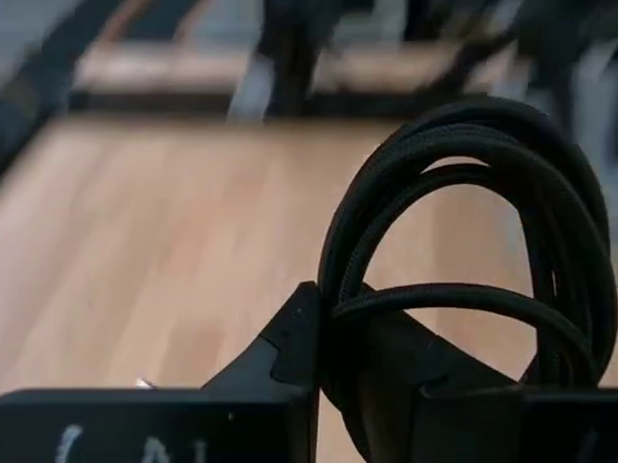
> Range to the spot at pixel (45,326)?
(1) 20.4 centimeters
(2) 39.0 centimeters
(2)
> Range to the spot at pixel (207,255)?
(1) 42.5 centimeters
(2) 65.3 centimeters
(1)
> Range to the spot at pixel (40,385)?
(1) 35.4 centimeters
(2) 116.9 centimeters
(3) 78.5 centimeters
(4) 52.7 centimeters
(1)
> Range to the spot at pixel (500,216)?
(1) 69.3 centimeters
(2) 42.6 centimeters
(2)
